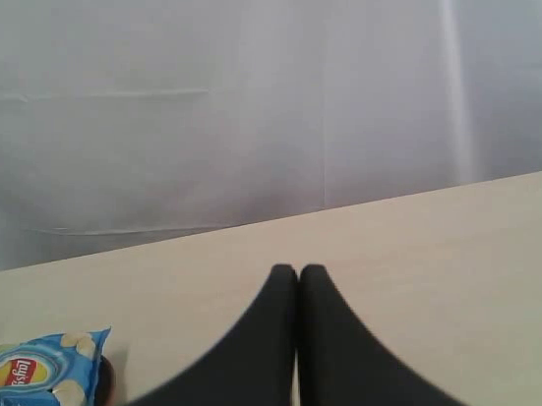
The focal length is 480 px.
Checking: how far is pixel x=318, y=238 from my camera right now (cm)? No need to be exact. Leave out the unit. 64
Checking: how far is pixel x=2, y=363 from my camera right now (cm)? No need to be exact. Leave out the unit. 42
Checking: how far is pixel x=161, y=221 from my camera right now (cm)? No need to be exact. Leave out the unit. 94
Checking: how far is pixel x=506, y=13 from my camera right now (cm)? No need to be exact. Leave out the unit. 75
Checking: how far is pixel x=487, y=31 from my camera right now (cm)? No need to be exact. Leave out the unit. 76
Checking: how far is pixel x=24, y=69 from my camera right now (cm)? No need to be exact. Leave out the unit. 79
